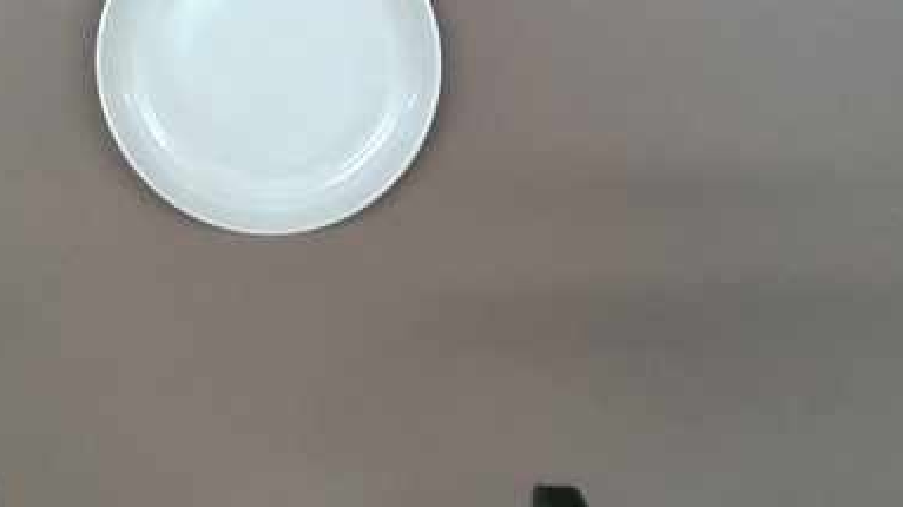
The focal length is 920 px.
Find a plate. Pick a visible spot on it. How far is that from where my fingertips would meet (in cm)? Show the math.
Where the fingertips would meet: pixel (271, 505), depth ≈ 16.4 cm
Plate: pixel (269, 41), depth ≈ 54.1 cm
Forward = object depth - fingertip depth = 54.1 - 16.4 = 37.7 cm
Right of the fingertips ≈ -2.6 cm
Down from the fingertips ≈ -13.8 cm
Total distance = √(forward² + right² + down²) = √(37.7² + (-2.6)² + (-13.8)²) = 40.2 cm
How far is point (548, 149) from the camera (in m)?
0.562
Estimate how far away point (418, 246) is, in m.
0.574
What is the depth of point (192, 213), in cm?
54.7
